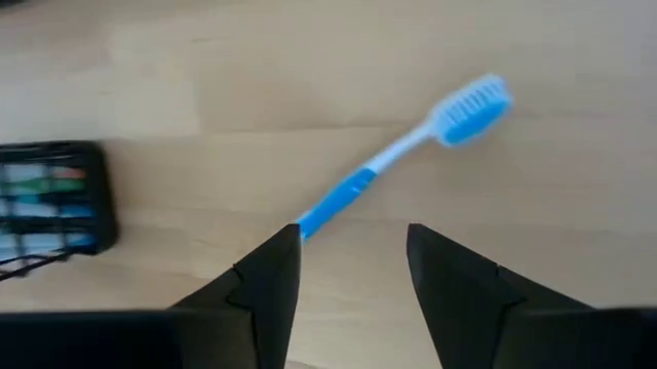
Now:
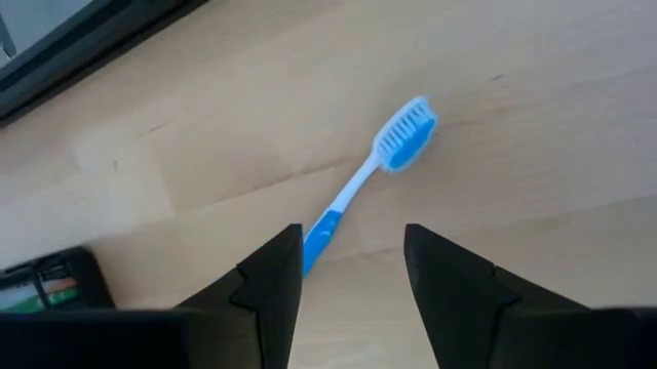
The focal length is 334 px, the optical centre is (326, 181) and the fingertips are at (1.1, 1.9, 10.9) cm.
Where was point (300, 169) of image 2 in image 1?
[346, 120]
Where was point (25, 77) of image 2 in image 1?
out of view
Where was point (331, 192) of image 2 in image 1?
[371, 150]
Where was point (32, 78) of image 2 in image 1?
out of view
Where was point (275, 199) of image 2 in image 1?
[311, 144]
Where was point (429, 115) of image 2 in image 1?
[504, 97]
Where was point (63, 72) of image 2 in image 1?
out of view
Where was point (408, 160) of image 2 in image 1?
[467, 137]
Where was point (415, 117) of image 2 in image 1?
[488, 95]
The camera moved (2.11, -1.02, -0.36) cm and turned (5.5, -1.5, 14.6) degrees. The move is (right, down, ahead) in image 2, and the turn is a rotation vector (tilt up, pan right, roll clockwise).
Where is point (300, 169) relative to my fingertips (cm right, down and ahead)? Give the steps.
Match in image 1: (346, 120)
Lens distortion: small
With the camera's turn undone = (346, 120) rotated by (-5.5, 1.5, -14.6) degrees = (343, 148)
Shift in x = 343 - 300 = 43 px
Pixels from centre = 343 - 326 = 17 px
Depth = (focal length * move right - pixels from centre * move ahead) / shift = (334 * 2.11 - 17 * (-0.36)) / 43 = (704.74 - (-6.12)) / 43 = 710.86 / 43 = 16.5 cm
Right of the camera = (x - centre x) * depth / focal length = (300 - 326) * 16.5 / 334 = -1.3 cm
Down from the camera = (y - centre y) * depth / focal length = (169 - 181) * 16.5 / 334 = -0.6 cm
From the fingertips = (right, down, depth) - fingertips = (-1.3, -0.6, 16.5) - (1.1, 1.9, 10.9) = (-2.4, -2.5, 5.6) cm
If I closed now, would that point be between the fingertips? no
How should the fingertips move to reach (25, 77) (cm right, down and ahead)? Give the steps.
Match in image 1: out of view, so can't triangulate
Depth by eye: about 19.4 cm
Right of the camera: about -17.8 cm
Down from the camera: about -6.1 cm
From the fingertips = (right, down, depth) - fingertips = (-17.8, -6.1, 19.4) - (1.1, 1.9, 10.9) = (-18.9, -8.0, 8.5) cm
If I closed now, would that point be between the fingertips? no
